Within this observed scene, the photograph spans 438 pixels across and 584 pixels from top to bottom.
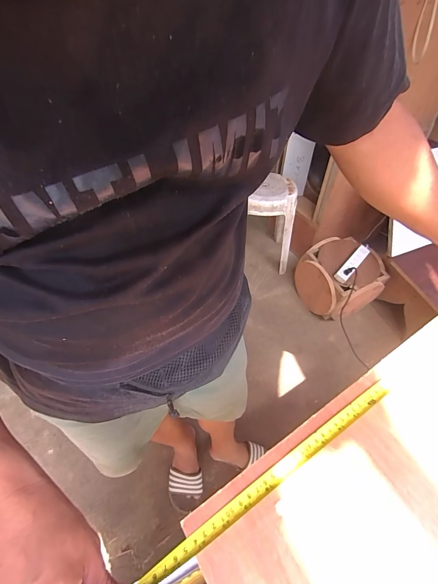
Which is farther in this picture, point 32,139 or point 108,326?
point 108,326

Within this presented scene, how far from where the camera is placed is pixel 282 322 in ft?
4.618

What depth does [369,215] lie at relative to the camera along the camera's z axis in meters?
1.659

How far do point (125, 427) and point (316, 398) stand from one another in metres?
0.944

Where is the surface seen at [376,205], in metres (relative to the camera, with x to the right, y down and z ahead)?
(0.217, -0.120, 0.395)

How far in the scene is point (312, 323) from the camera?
1.425 metres

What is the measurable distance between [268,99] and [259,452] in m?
1.146

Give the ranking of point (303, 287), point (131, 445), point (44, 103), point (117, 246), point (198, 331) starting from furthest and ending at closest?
point (303, 287) → point (131, 445) → point (198, 331) → point (117, 246) → point (44, 103)

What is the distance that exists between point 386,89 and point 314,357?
3.845 feet

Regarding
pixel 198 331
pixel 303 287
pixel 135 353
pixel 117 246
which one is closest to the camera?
pixel 117 246

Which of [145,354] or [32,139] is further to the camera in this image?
[145,354]

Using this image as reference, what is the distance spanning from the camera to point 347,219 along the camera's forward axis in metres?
1.634

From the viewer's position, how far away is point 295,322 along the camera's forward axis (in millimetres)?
1418

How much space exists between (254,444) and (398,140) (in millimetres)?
1068

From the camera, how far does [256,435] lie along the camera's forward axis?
3.669 ft

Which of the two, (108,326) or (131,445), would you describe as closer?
(108,326)

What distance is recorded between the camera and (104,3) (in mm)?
137

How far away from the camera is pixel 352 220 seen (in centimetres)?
164.6

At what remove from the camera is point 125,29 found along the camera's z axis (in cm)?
14.5

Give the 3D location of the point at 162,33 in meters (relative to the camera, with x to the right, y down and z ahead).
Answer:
(-0.030, -0.139, 0.153)

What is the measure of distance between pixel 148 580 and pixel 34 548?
100 mm

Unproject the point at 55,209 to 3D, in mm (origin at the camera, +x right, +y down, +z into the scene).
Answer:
(-93, -47, 162)

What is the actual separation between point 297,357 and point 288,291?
0.370 meters
